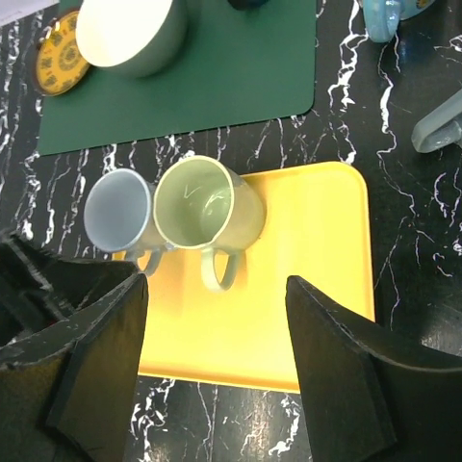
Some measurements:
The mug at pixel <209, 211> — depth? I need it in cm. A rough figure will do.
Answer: approximately 43 cm
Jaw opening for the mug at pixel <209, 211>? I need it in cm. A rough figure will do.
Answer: approximately 11 cm
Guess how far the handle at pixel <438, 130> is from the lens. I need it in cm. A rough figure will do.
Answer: approximately 31 cm
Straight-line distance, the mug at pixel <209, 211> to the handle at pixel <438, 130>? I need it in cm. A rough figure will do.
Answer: approximately 23 cm
